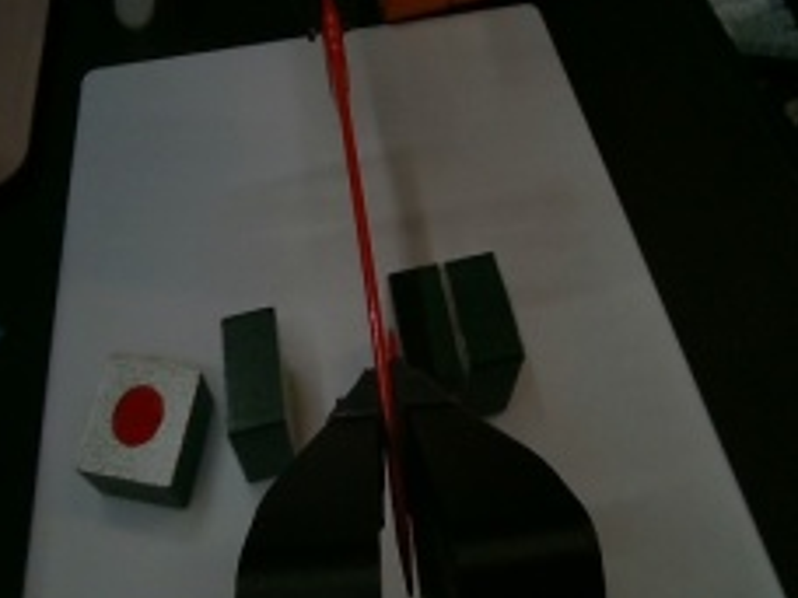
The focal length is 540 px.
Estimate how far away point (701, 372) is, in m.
0.23
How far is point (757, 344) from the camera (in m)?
0.23
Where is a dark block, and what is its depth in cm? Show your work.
Position in the image: (253, 386)
Edges: (228, 399), (280, 392)
Size in pixels = √((280 - 228)² + (399 - 392)²) = 52 px
True size ≈ 1.8 cm
Distance from the camera = focal length × true size / size in pixels = 540 × 1.8 / 52 = 18.7 cm
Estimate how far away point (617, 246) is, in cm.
25.4
